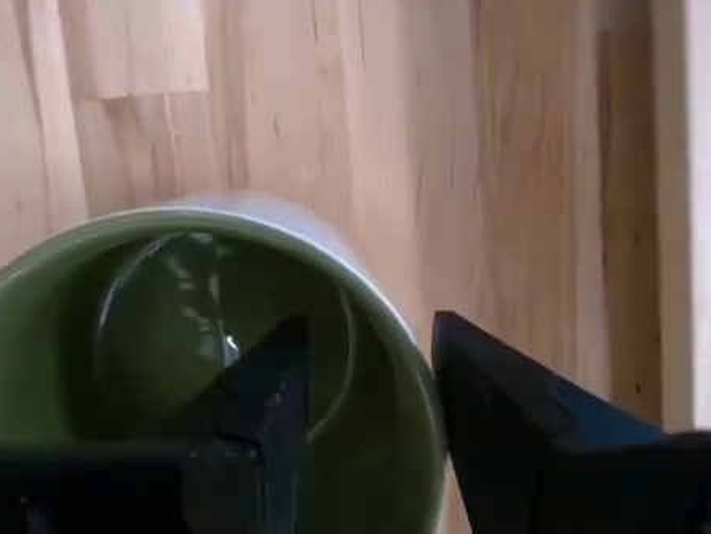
### If you want to line up with the olive green mug, is it a left or a right move?
left

### If I want the jaws centered on the olive green mug vertically in the wrist view, how far up or down do I go in meters?
down by 0.009 m

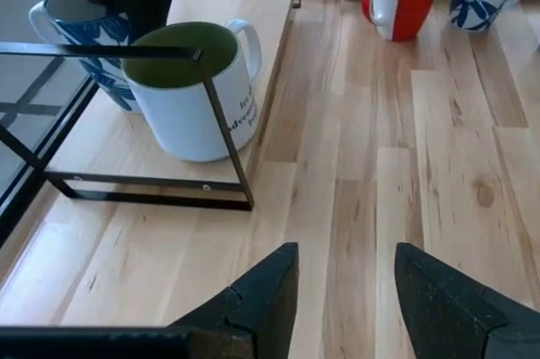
### If you want to line up with the black frame rail, is it a left or a right move?
left

### If I want the jaws centered on the blue-patterned mug at 76,22 vertically in the wrist view, how far up or down do I go in meters?
up by 0.092 m

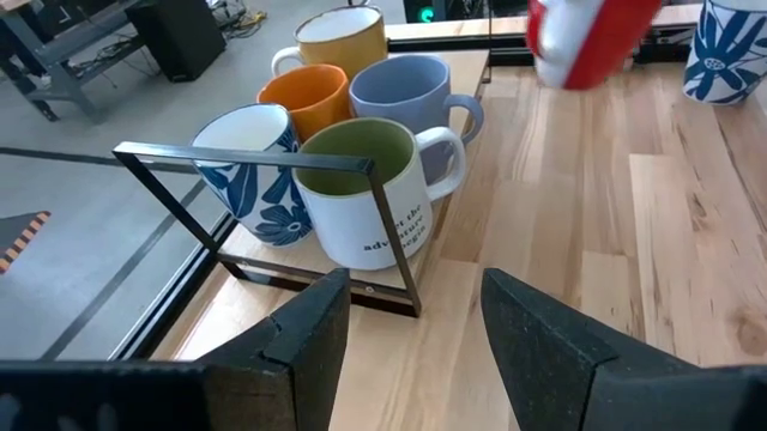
### If you want to line up with the orange mug at 309,90, is it a left or a right move?
left

### If I want the jaws centered on the blue-grey mug at 400,89 vertically in the wrist view, how far up or down do I go in meters?
up by 0.046 m

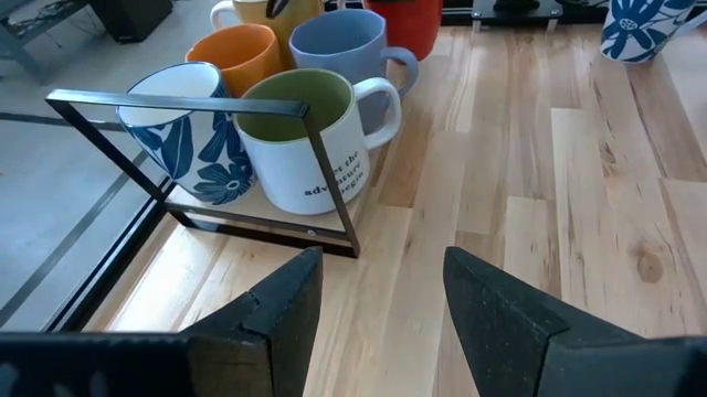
### If you want to line up with the blue-patterned white mug at 190,141, is it a left or a right move?
left

### If I want the jaws centered on the blue-patterned white mug at 190,141 vertically in the wrist view, how far up or down do I go in meters?
up by 0.006 m

